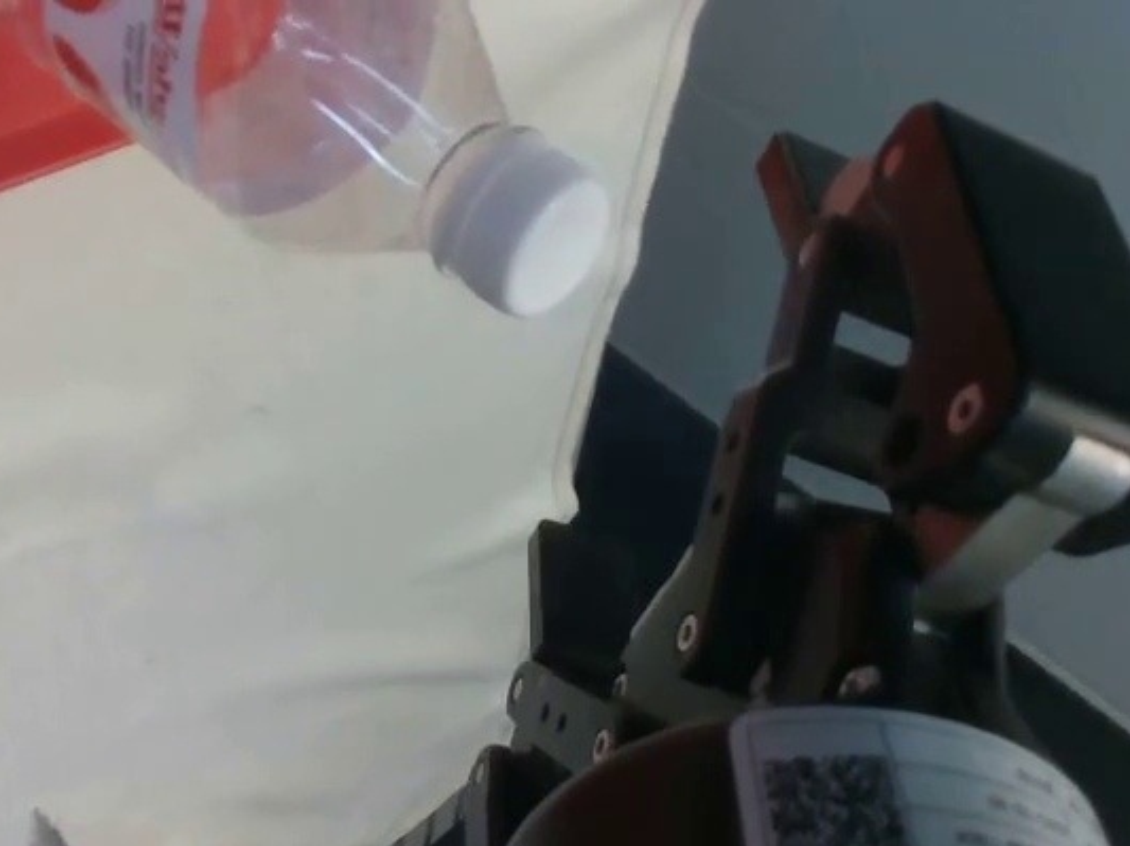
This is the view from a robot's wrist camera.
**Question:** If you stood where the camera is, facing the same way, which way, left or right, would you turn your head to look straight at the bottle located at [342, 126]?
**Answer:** left

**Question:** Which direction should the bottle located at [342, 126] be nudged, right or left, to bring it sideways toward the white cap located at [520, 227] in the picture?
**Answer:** right

